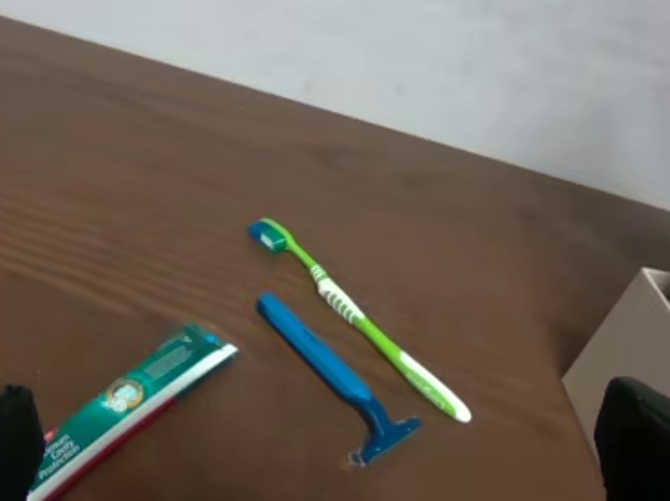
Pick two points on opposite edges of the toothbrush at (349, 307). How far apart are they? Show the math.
Real size ≈ 18.2 cm
Edge pixels: (257, 222), (470, 418)
Apparent size = √((470 − 257)² + (418 − 222)²) = 289 px
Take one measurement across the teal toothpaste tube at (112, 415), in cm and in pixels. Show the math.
Real size ≈ 2.2 cm
Edge pixels: (97, 396), (129, 435)
Apparent size = √((129 − 97)² + (435 − 396)²) = 50 px
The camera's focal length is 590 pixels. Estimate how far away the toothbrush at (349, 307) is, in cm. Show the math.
Distance = focal length × real size ÷ apparent size = 590 × 18.2 ÷ 289 = 37.2 cm
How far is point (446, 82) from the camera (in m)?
0.59
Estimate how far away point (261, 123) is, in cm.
56.1
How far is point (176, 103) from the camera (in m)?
0.55
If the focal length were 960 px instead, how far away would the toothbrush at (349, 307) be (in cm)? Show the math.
Distance = focal length × real size ÷ apparent size = 960 × 18.2 ÷ 289 = 60.5 cm
